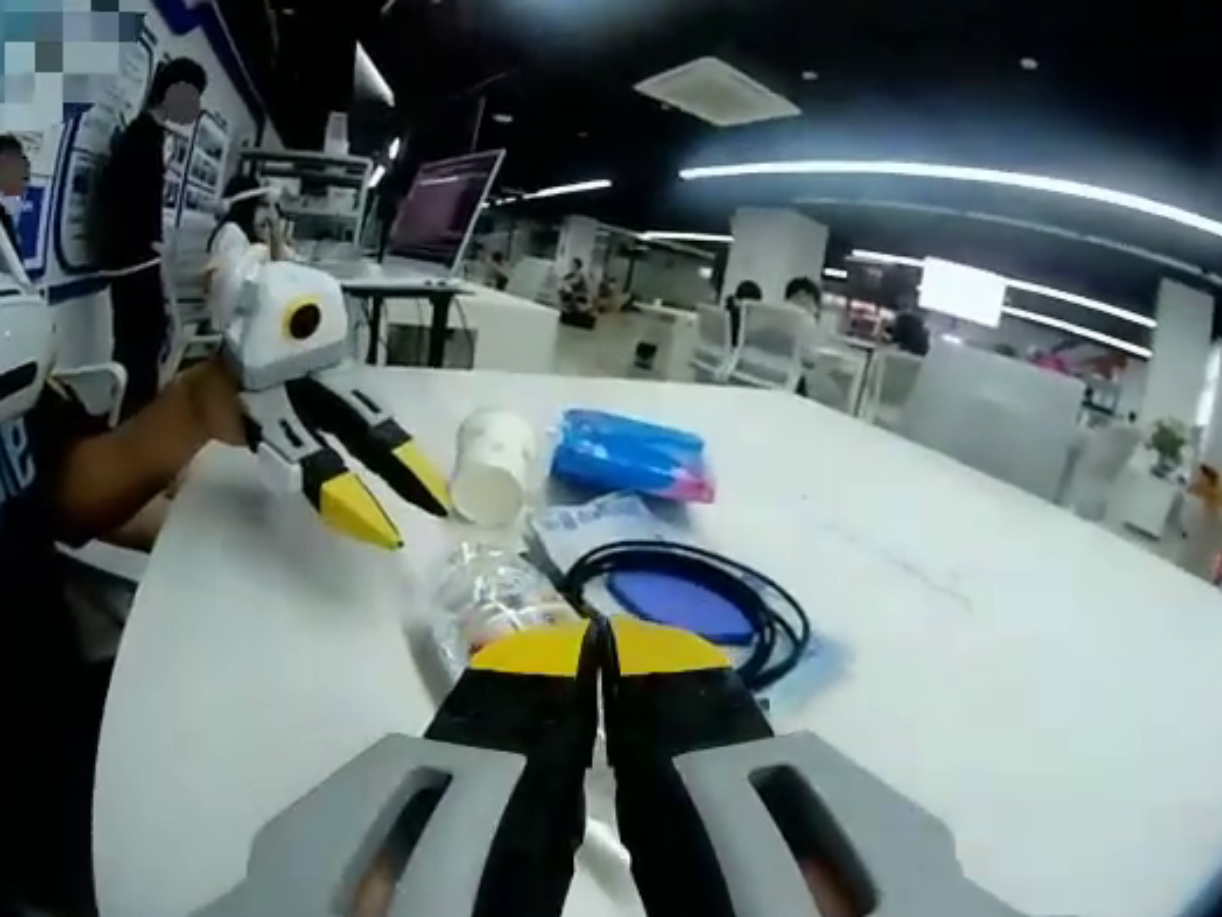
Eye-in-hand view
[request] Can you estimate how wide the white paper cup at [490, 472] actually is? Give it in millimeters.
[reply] I'd estimate 55 millimeters.
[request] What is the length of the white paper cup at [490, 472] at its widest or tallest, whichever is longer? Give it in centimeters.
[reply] around 8.9 centimeters
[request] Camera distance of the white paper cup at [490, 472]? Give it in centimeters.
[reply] Around 33.8 centimeters.
